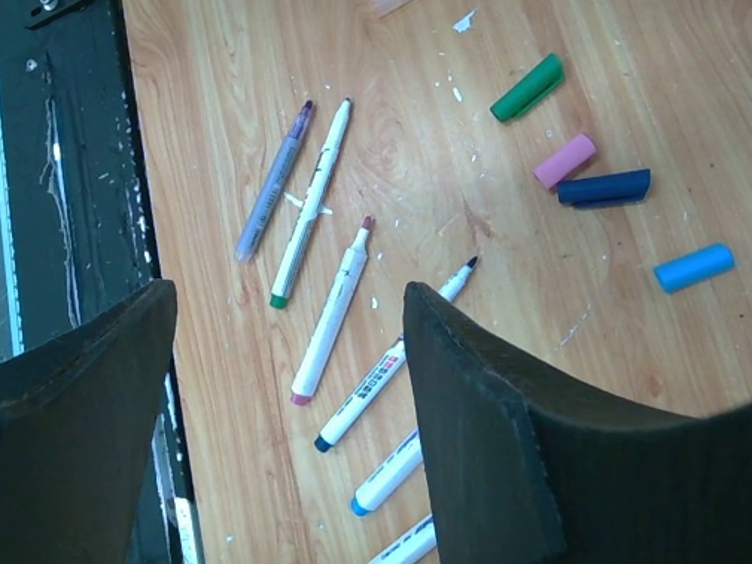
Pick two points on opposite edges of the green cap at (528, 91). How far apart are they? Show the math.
True size ≈ 4.1 cm
Edges: (499, 119), (561, 63)
Size in the image = √((561 − 499)² + (119 − 63)²) = 84 px
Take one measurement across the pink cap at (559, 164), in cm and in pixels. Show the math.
True size ≈ 3.1 cm
Edges: (539, 181), (591, 140)
Size in the image = √((591 − 539)² + (181 − 140)²) = 66 px
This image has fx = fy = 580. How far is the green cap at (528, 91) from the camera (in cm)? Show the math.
Depth = focal length × true size / size in the image = 580 × 4.1 / 84 = 28.3 cm
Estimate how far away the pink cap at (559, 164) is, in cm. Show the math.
Depth = focal length × true size / size in the image = 580 × 3.1 / 66 = 27.2 cm
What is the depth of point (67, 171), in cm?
42.4
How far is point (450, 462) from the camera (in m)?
0.10
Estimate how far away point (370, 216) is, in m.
0.33
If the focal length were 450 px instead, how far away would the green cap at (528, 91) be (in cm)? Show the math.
Depth = focal length × true size / size in the image = 450 × 4.1 / 84 = 22.0 cm
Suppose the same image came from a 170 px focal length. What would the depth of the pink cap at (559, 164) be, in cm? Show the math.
Depth = focal length × true size / size in the image = 170 × 3.1 / 66 = 8.0 cm
